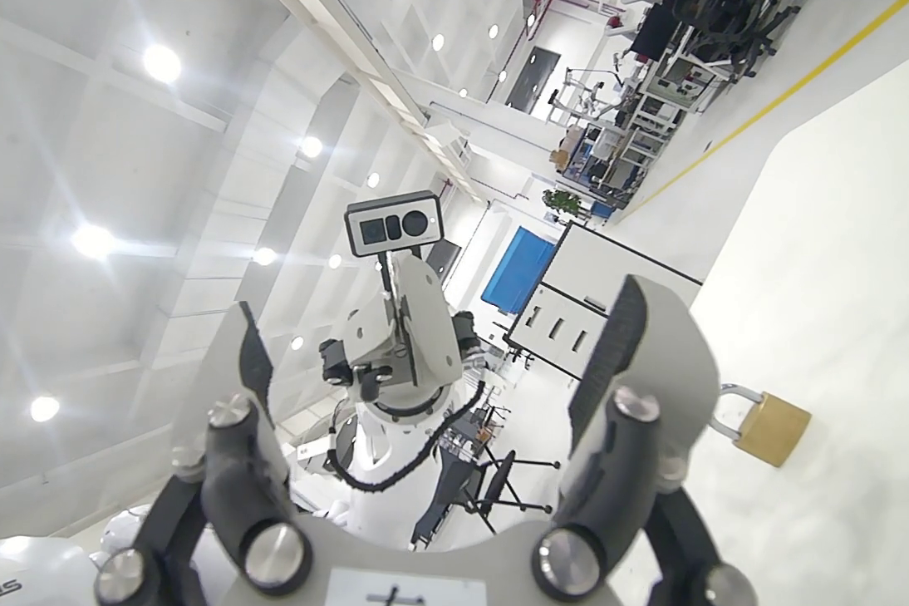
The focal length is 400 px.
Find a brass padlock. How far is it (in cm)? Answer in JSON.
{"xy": [773, 426], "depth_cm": 25.7}
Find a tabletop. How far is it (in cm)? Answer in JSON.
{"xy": [825, 241], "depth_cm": 31.9}
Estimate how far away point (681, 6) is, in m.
3.633
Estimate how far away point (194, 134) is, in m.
3.134
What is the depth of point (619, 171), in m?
5.591
